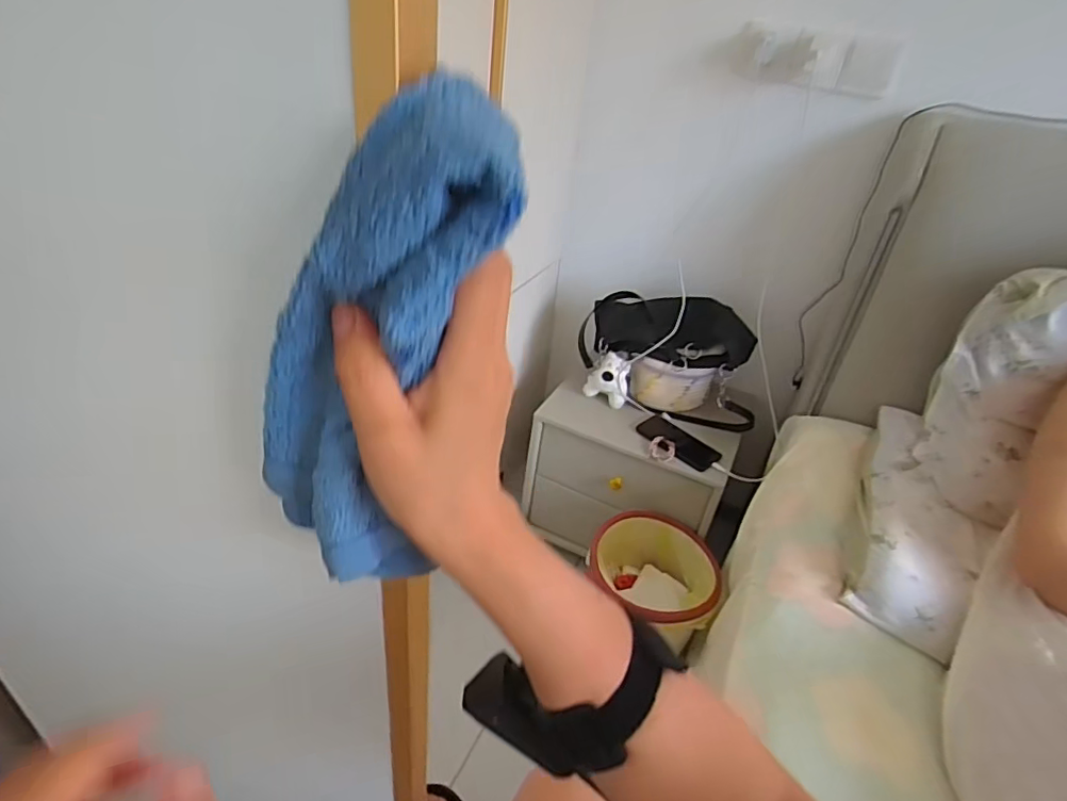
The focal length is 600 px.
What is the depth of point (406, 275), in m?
0.21
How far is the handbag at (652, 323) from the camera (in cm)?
126.6
